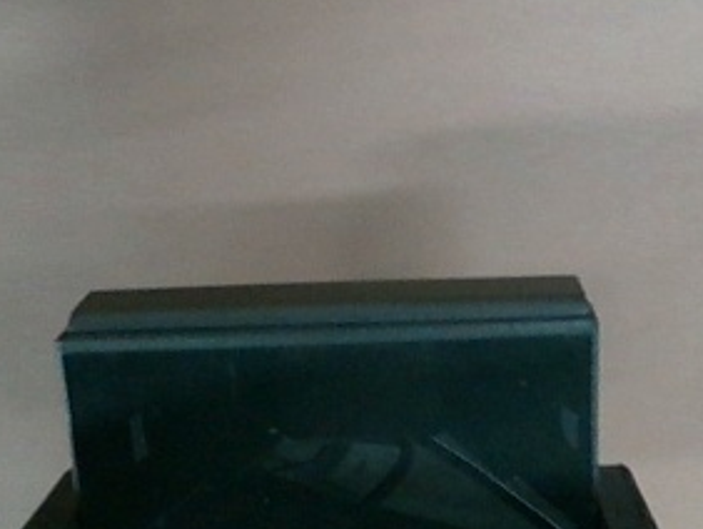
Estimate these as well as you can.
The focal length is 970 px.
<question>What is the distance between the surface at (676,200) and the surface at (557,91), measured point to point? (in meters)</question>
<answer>0.036 m.</answer>
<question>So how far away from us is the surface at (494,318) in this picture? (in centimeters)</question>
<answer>12.9 cm.</answer>
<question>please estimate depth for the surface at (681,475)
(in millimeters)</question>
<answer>229 mm.</answer>
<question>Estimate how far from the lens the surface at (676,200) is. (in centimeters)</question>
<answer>19.7 cm.</answer>
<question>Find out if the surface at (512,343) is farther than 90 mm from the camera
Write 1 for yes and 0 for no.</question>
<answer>1</answer>
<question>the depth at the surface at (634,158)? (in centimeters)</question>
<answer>19.3 cm.</answer>
